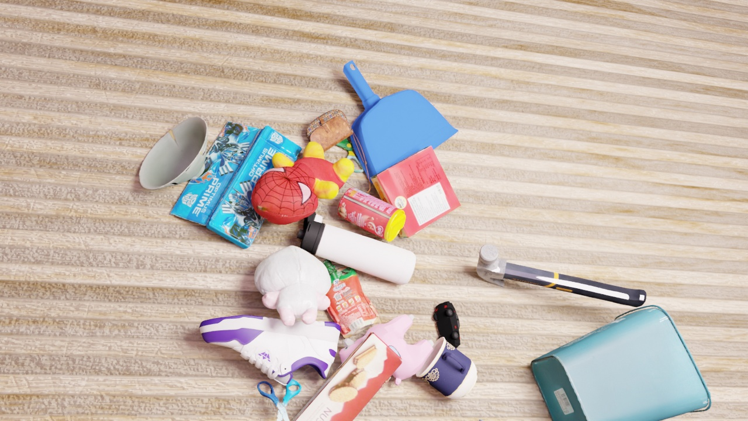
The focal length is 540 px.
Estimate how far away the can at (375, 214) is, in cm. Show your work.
Edges: (341, 198), (401, 229)
Real size parallel to the image plane ≈ 13.4 cm
Size in the image = √((401 - 341)² + (229 - 198)²) = 68 px
Distance from the camera = focal length × real size / size in the image = 540 × 13.4 / 68 = 106.4 cm
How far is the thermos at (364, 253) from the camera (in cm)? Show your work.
Edges: (301, 230), (413, 274)
Real size parallel to the image plane ≈ 23.5 cm
Size in the image = √((413 - 301)² + (274 - 230)²) = 120 px
Distance from the camera = focal length × real size / size in the image = 540 × 23.5 / 120 = 105.8 cm
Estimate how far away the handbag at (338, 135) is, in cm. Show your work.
Edges: (306, 132), (363, 172)
Real size parallel to the image plane ≈ 14.5 cm
Size in the image = √((363 - 306)² + (172 - 132)²) = 70 px
Distance from the camera = focal length × real size / size in the image = 540 × 14.5 / 70 = 111.9 cm
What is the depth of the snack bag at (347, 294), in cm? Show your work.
Edges: (324, 259), (363, 332)
Real size parallel to the image plane ≈ 15.7 cm
Size in the image = √((363 - 324)² + (332 - 259)²) = 83 px
Distance from the camera = focal length × real size / size in the image = 540 × 15.7 / 83 = 102.1 cm
